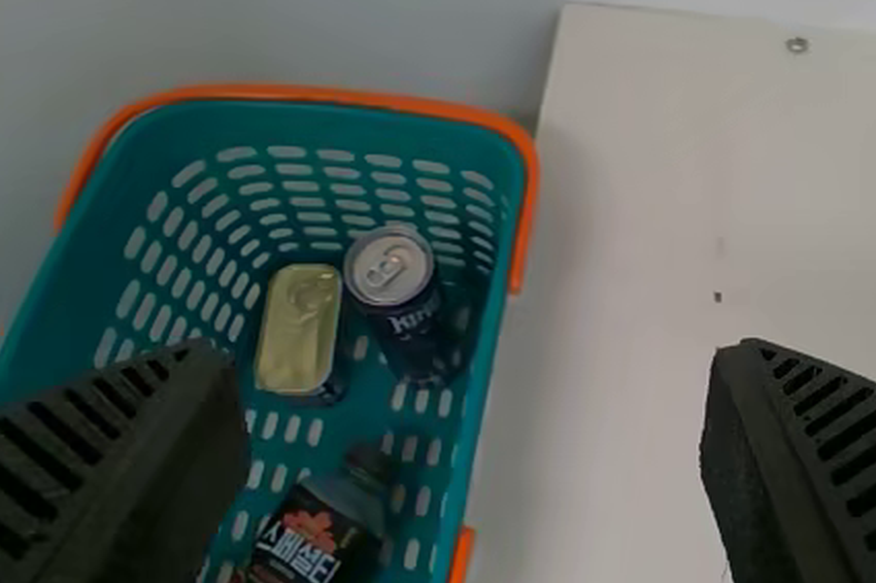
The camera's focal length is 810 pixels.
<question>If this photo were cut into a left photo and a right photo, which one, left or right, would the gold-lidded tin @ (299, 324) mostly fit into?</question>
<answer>left</answer>
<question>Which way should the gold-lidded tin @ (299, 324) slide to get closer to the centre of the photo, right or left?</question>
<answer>right</answer>
